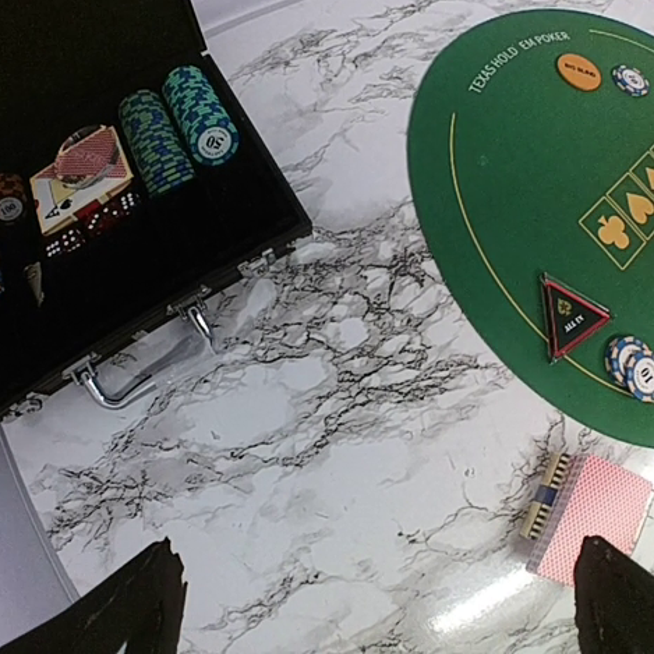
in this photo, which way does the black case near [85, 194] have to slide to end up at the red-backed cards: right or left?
right
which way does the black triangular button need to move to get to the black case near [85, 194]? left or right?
left
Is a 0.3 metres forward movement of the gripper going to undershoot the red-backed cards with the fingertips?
no
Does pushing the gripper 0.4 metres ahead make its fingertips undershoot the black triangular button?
no
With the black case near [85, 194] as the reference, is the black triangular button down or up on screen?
down
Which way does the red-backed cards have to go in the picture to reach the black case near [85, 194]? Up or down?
up
